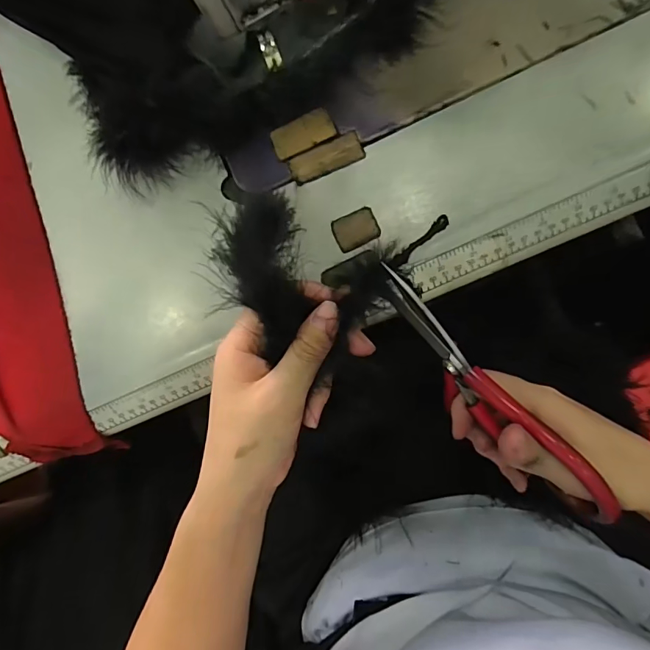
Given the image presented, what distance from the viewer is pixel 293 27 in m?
0.33

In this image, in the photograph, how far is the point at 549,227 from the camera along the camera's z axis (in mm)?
312

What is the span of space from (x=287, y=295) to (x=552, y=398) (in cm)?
17.1

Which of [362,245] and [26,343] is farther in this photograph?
[26,343]

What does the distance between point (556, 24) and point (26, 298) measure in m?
0.45

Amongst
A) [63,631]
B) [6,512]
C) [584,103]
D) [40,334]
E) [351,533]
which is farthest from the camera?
[6,512]

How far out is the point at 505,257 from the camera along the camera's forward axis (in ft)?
1.06

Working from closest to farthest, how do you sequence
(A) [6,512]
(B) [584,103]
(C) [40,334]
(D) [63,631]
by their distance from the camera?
(B) [584,103]
(C) [40,334]
(D) [63,631]
(A) [6,512]

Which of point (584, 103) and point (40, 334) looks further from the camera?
point (40, 334)

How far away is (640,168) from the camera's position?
29.9cm

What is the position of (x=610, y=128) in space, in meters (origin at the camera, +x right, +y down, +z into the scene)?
(0.193, -0.133, 0.299)

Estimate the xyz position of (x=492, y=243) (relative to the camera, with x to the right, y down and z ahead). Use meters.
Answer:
(0.119, -0.058, 0.314)

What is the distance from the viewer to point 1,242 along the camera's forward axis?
0.36 metres

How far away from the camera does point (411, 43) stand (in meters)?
0.32

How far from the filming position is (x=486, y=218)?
0.31 m

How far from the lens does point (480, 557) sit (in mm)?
353

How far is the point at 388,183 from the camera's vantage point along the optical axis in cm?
32.0

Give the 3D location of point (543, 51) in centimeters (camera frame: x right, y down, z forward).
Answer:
(15.1, -18.9, 30.6)

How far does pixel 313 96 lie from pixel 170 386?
24.7 cm

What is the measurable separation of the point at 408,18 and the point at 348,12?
43 millimetres

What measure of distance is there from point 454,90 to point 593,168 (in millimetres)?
110

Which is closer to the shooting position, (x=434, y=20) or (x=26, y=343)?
(x=434, y=20)

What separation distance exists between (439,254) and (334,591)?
30.3cm
